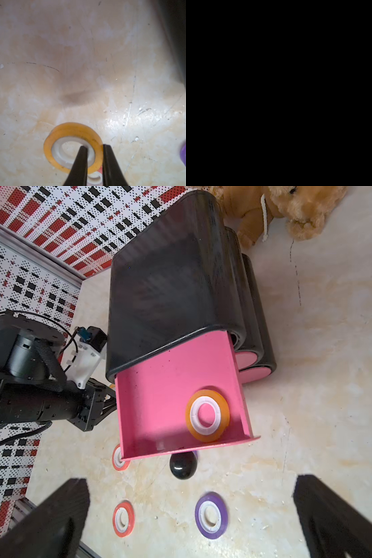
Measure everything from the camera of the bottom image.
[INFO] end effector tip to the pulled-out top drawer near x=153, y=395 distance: 223 millimetres
